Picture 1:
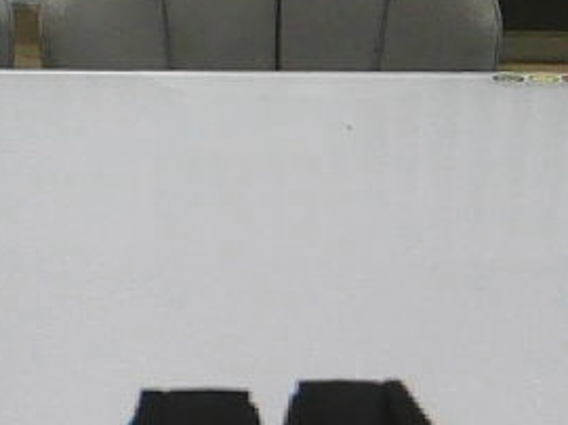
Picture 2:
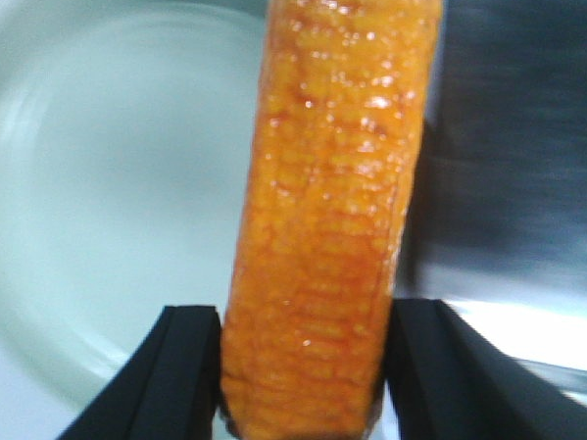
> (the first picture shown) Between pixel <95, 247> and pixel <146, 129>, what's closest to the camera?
pixel <95, 247>
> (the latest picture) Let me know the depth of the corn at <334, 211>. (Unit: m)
0.095 m
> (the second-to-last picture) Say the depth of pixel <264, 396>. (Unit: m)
0.453 m
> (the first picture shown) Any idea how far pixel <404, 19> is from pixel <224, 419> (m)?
0.996 m
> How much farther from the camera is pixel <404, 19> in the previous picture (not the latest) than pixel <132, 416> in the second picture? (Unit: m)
0.993 m
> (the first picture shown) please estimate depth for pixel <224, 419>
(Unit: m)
0.108 m
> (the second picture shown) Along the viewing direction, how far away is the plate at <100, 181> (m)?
0.218 m
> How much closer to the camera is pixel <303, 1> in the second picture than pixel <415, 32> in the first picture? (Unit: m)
0.967 m
